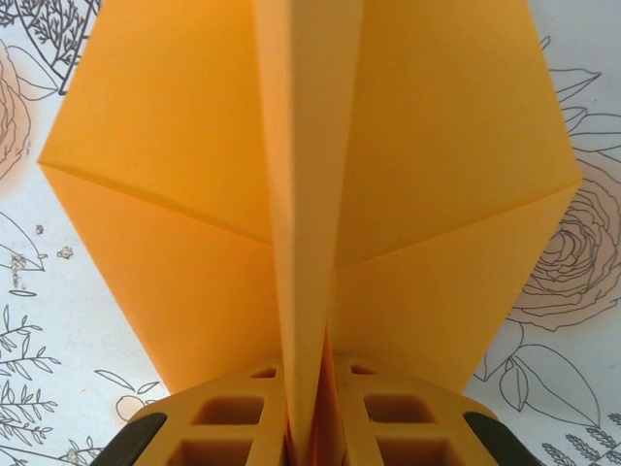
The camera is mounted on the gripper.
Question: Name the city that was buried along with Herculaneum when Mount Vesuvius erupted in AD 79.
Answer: Pompeii was buried along with Herculaneum by the eruption of Mount Vesuvius in AD 79.

Question: Can you tell how far point (246, 218) is from the camera?
Answer: ~3.0 inches

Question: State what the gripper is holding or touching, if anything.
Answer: The gripper's fingers appear to be holding the folded paper by its central ridge.

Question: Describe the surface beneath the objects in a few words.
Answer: A white surface with line-drawn flowers and leaves.

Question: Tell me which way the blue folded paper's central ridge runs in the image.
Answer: The folded paper is orange-yellow rather than blue, and its central ridge runs roughly vertically.

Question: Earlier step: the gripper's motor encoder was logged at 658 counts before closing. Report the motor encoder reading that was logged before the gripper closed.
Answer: The motor encoder was logged at 658 counts.

Question: What's the camera depth reading for the paper plane @ (185, 185)?
Answer: ~3.0 inches

Question: How far is point (100, 68) from me, looking through this camera?
Answer: ~3.0 inches

